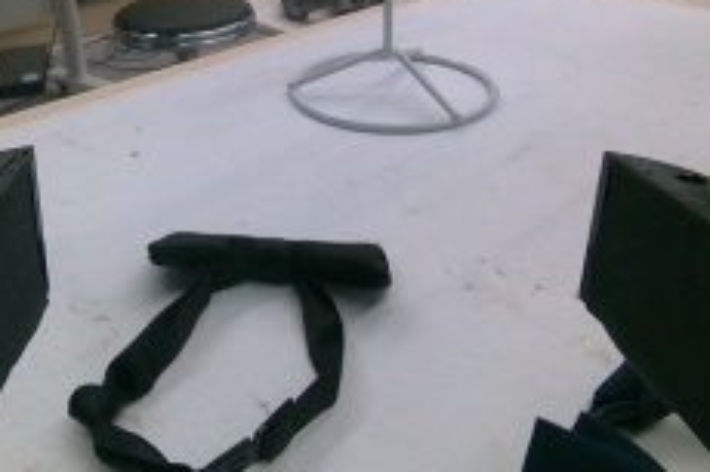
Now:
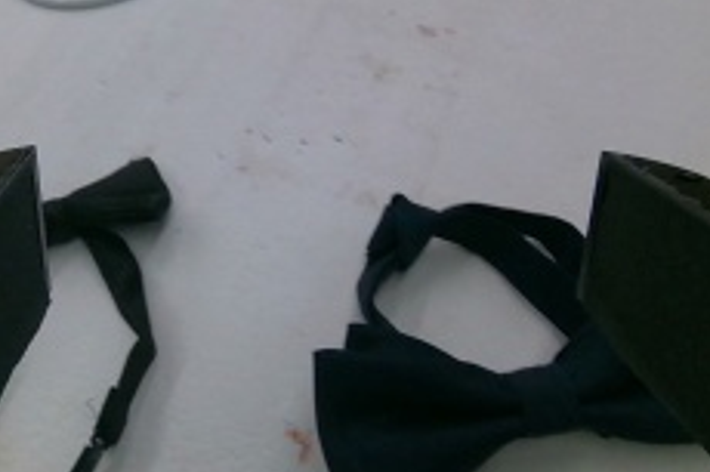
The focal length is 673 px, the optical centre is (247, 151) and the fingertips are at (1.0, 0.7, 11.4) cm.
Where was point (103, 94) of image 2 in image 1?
[347, 190]
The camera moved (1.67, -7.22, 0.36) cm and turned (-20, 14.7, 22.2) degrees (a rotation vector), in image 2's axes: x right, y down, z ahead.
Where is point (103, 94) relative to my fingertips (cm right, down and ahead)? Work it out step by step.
Match in image 1: (347, 190)
Lens distortion: small
With the camera's turn undone = (347, 190) rotated by (20, -14.7, -22.2) degrees = (137, -54)
Shift in y = -54 - 94 = -148 px
Pixels from centre = -54 - 151 = -205 px
Depth = (focal length · move down - pixels from centre · move ahead) / shift = (673 · (-7.22) - (-205) · 0.36) / (-148) = (-4859.06 - (-73.8)) / (-148) = -4785.26 / (-148) = 32.3 cm
Right of the camera = (x - centre x) · depth / focal length = (103 - 247) · 32.3 / 673 = -6.9 cm
Down from the camera = (y - centre y) · depth / focal length = (94 - 151) · 32.3 / 673 = -2.7 cm
From the fingertips = (right, down, depth) - fingertips = (-6.9, -2.7, 32.3) - (1.0, 0.7, 11.4) = (-7.9, -3.4, 20.9) cm
Between the fingers? no
